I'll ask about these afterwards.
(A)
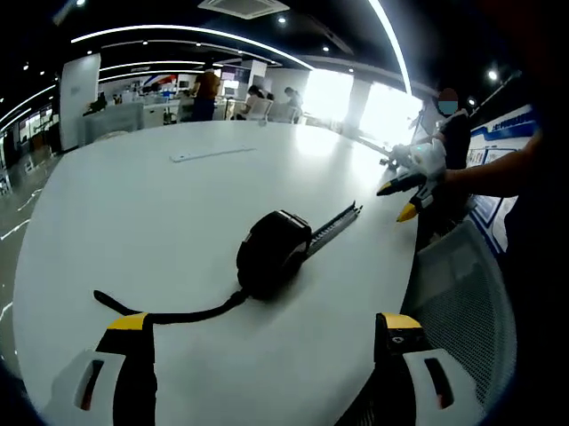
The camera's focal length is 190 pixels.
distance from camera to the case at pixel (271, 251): 17.2 cm
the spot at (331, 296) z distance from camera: 21.9 cm
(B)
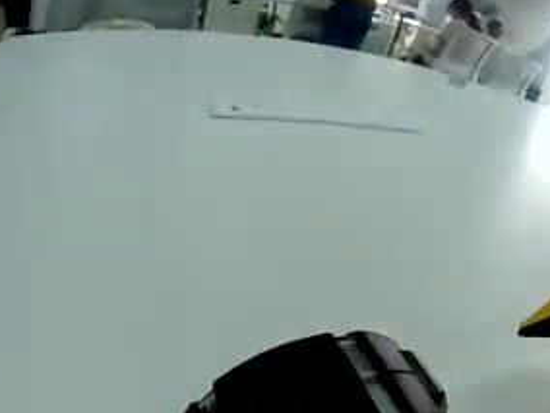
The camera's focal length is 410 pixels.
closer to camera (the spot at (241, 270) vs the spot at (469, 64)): the spot at (241, 270)
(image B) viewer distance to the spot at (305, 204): 33.3 cm
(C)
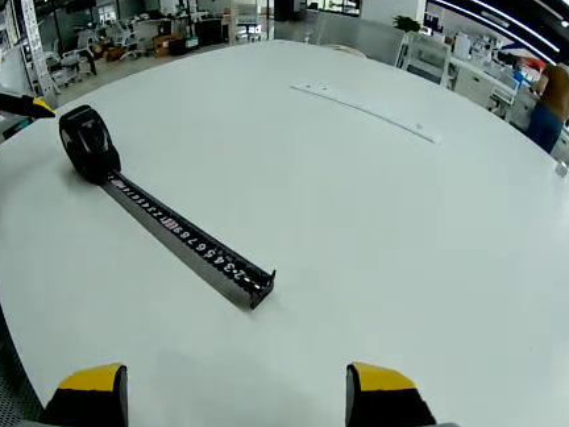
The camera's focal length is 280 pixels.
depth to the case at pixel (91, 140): 24.5 cm
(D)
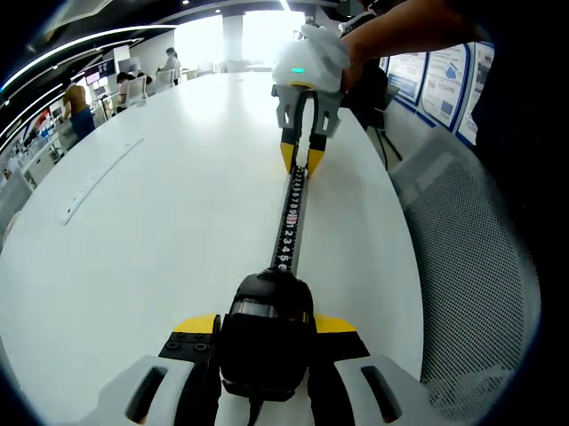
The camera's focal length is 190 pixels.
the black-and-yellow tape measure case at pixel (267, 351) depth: 6.4 cm
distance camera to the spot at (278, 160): 30.2 cm
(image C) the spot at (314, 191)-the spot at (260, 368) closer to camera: the spot at (260, 368)
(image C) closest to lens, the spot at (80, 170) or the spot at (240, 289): the spot at (240, 289)
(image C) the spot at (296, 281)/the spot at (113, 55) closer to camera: the spot at (296, 281)
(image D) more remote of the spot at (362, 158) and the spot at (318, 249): the spot at (362, 158)
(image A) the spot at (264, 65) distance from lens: 478.2 cm
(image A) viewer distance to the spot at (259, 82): 365.6 cm
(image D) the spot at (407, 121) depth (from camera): 162.0 cm
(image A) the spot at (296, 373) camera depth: 13.8 cm
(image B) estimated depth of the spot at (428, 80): 100.4 cm
